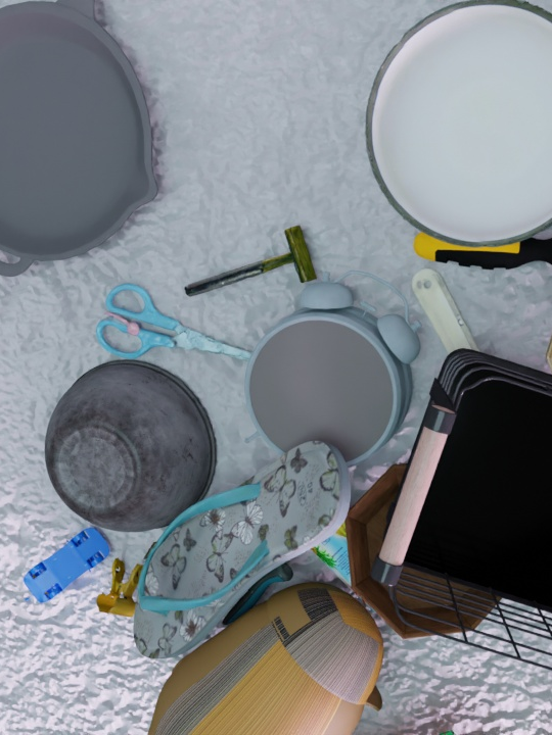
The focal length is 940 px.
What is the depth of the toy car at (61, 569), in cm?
81.5
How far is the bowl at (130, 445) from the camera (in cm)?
74.6
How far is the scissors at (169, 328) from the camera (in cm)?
74.5
